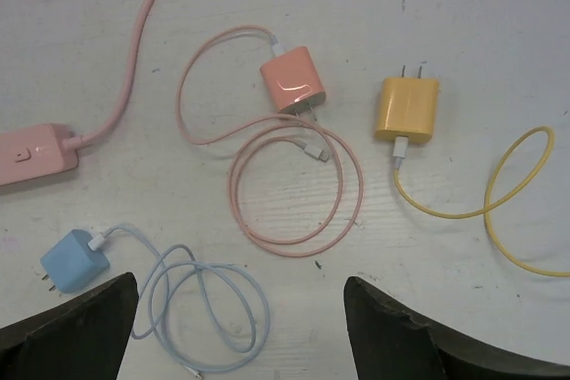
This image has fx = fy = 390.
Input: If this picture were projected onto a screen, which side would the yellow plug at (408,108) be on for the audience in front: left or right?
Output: right
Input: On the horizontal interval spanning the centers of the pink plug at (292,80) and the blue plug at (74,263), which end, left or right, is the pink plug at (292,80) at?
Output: right
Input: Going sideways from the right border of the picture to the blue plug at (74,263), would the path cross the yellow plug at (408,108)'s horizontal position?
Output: yes
